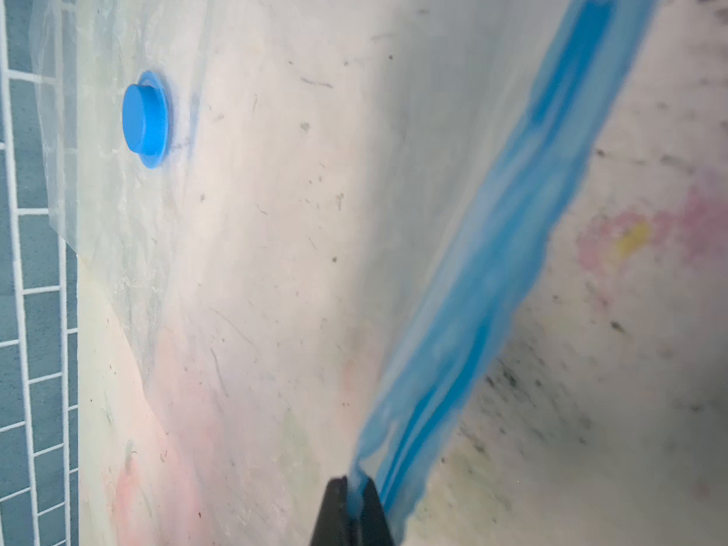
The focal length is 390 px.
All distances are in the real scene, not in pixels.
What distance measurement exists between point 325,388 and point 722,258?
125 mm

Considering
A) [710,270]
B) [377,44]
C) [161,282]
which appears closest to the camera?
[710,270]

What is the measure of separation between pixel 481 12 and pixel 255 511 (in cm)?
22.9

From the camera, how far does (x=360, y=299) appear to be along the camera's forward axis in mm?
141

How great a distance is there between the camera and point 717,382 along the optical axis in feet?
0.263

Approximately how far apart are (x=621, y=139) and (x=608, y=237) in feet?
0.064

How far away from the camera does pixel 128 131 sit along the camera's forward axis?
0.228 m

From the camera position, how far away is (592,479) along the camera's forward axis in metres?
0.097

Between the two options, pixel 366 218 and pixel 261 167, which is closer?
pixel 366 218

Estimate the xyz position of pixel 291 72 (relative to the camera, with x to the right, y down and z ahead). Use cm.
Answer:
(-2.9, -7.3, 15.2)

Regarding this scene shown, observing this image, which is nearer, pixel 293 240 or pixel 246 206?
pixel 293 240

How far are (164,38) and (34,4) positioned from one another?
21.5 cm

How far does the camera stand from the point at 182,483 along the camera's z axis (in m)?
0.280

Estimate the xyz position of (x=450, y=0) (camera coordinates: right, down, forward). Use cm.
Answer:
(2.3, -6.8, 10.6)

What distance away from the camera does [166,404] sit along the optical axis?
285mm

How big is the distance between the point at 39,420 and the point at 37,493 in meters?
0.134

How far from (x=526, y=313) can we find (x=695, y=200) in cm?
4.0

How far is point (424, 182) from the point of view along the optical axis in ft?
0.387

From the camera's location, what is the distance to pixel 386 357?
0.445 ft

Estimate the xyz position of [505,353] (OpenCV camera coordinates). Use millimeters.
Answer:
(37, 20, 108)

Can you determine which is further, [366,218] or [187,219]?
[187,219]

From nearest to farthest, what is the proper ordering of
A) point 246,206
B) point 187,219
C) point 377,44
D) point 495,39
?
1. point 495,39
2. point 377,44
3. point 246,206
4. point 187,219

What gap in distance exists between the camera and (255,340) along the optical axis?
19.1 centimetres
